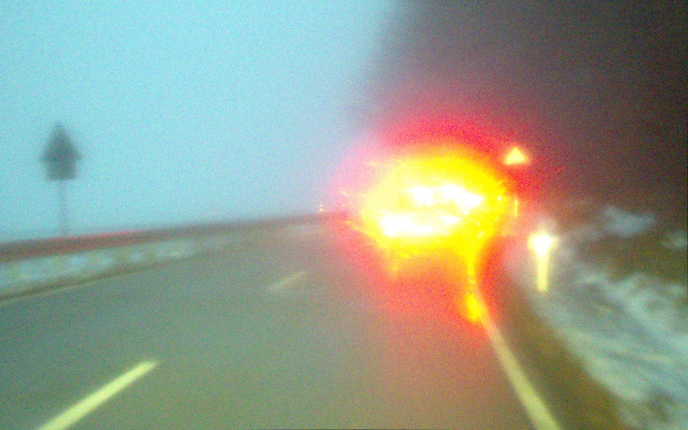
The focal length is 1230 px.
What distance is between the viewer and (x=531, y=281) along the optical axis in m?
18.1

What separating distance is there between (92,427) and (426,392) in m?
2.57

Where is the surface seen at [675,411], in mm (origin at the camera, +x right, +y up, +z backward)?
(2270, -1356, -8355)

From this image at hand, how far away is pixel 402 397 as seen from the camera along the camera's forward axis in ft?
29.6

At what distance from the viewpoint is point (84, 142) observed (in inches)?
873

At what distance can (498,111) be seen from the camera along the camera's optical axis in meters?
42.4

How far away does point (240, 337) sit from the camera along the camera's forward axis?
41.2ft

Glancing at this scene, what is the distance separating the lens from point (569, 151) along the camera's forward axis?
42.2 metres

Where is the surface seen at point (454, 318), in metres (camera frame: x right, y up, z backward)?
(1.27, -1.21, -13.80)

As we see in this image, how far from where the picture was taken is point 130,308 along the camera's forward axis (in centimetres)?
1502

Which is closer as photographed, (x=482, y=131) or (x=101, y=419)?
(x=101, y=419)

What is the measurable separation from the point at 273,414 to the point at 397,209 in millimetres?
19839

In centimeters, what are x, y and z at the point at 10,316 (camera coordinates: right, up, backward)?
(-394, -125, -1459)

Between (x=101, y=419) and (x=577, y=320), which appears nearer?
(x=101, y=419)

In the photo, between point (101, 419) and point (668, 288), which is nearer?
point (101, 419)

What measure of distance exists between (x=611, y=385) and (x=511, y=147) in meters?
33.6

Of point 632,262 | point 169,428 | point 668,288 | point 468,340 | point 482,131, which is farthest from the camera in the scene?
point 482,131

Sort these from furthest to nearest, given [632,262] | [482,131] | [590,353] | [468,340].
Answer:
[482,131] → [632,262] → [468,340] → [590,353]

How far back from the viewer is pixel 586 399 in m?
8.73

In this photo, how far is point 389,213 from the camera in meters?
28.0

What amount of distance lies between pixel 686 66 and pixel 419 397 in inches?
492

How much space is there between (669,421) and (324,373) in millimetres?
3061

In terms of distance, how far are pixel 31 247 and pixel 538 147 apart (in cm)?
2602
